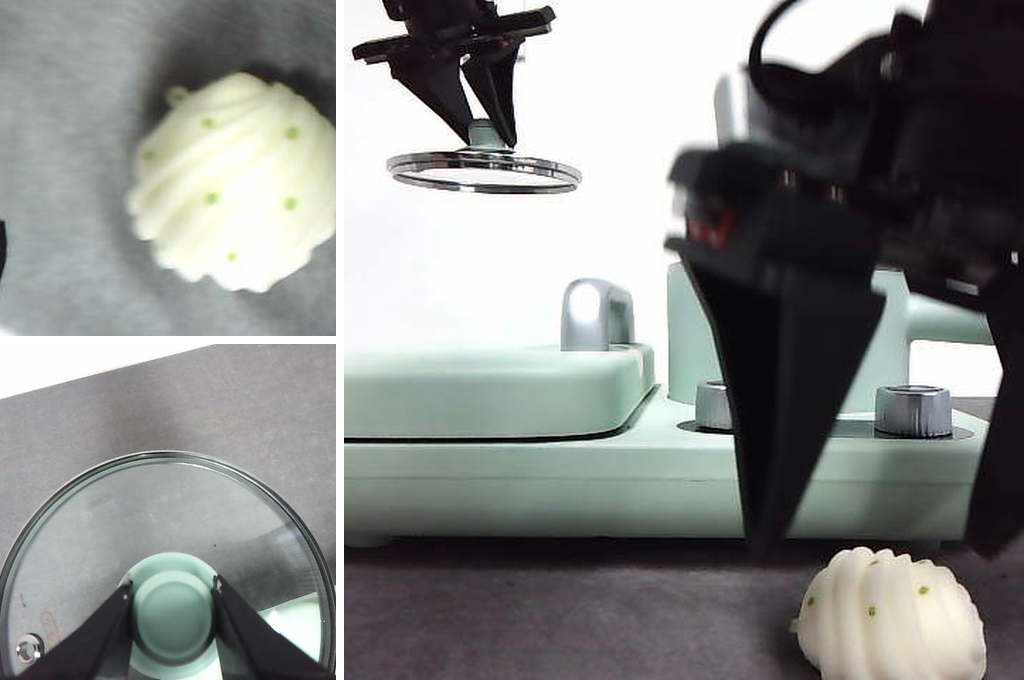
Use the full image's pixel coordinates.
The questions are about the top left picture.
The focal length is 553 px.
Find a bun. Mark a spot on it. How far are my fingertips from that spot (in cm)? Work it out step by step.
Where the fingertips would meet: at (188, 234), depth ≈ 12.3 cm
Bun: at (240, 179), depth ≈ 13.5 cm
Forward = object depth - fingertip depth = 13.5 - 12.3 = 1.2 cm
Right of the fingertips ≈ 1.3 cm
Down from the fingertips ≈ -1.1 cm
Distance = √(forward² + right² + down²) = √(1.2² + 1.3² + (-1.1)²) = 2.1 cm
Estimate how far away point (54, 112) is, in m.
0.17
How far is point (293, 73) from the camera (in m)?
0.16
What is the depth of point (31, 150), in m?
0.17
